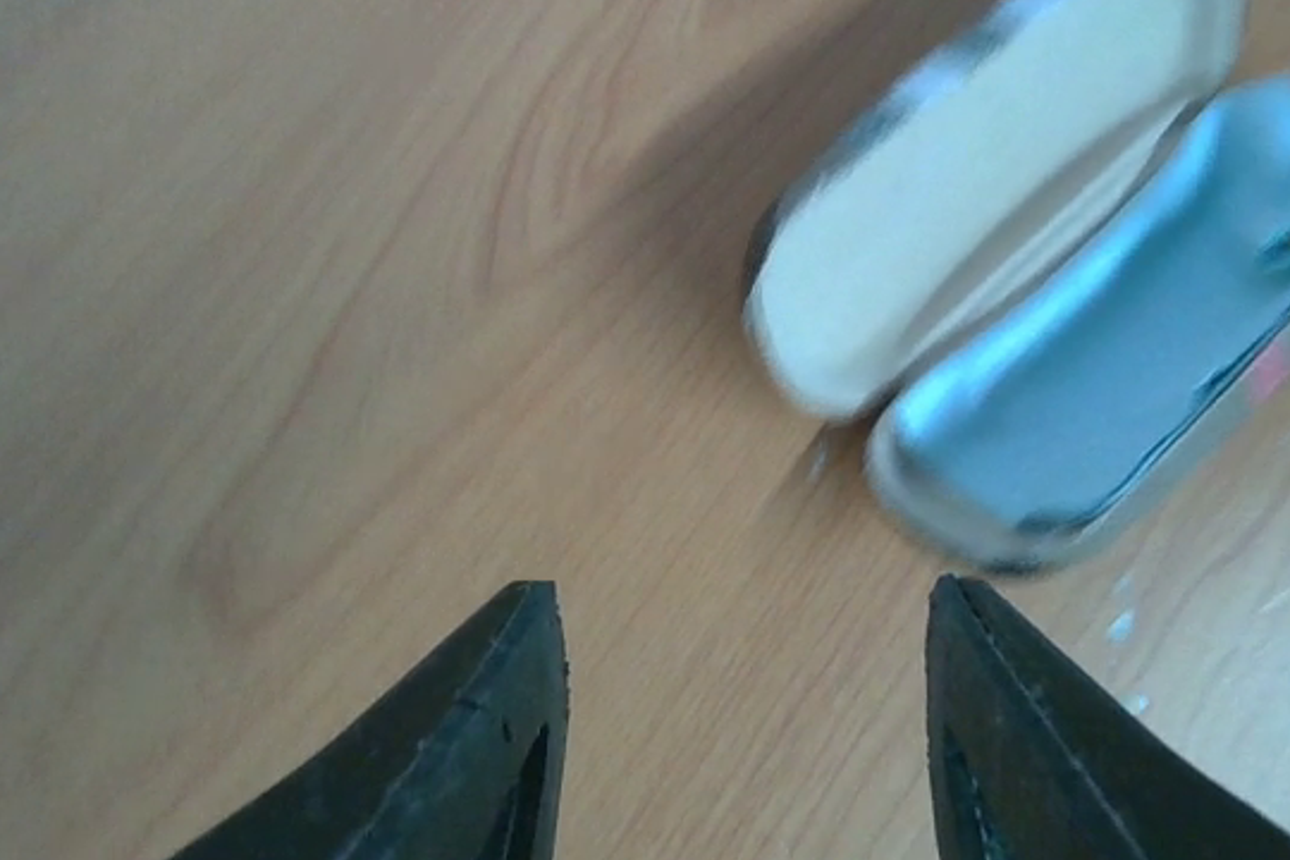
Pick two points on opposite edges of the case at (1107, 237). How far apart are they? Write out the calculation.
Real size ≈ 9.8 cm
Edge pixels: (930, 56), (1264, 397)
Size in pixels = sqrt((1264 - 930)^2 + (397 - 56)^2) = 477 px
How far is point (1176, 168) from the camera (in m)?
0.235
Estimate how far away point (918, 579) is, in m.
0.216
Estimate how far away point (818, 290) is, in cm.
20.0
